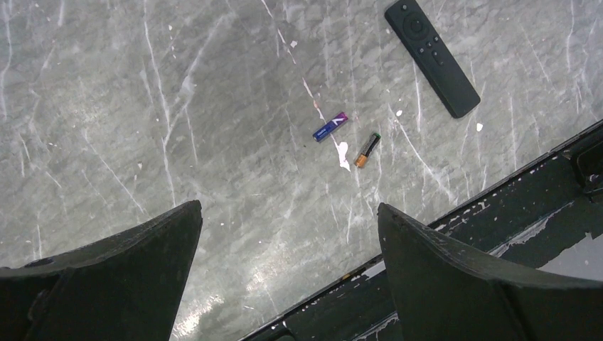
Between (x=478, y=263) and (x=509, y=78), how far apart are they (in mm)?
397

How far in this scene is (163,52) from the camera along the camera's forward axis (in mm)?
312

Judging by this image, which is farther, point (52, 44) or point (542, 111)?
point (542, 111)

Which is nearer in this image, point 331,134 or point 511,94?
point 331,134

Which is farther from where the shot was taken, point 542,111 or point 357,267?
point 542,111

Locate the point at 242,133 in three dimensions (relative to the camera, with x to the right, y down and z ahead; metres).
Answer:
(-0.062, -0.042, 0.326)

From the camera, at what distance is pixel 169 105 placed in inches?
12.35

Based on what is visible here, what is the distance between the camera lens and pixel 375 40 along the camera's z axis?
0.35 metres

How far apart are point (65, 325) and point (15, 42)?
1.158 ft

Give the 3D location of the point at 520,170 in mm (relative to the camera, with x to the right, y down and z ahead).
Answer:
(280, -3, 388)

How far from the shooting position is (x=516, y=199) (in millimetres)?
382

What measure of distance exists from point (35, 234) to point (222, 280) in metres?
0.19

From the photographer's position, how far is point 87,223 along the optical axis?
0.30 m

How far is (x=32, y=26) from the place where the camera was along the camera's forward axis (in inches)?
11.49

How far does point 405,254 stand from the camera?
0.11 m

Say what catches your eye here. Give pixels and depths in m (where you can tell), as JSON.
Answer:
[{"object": "black rail", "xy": [498, 192], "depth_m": 0.379}, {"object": "blue band", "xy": [329, 126]}, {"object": "remote control", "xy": [431, 57], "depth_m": 0.347}]

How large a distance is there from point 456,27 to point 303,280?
1.146ft

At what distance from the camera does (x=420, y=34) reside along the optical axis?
34.5cm
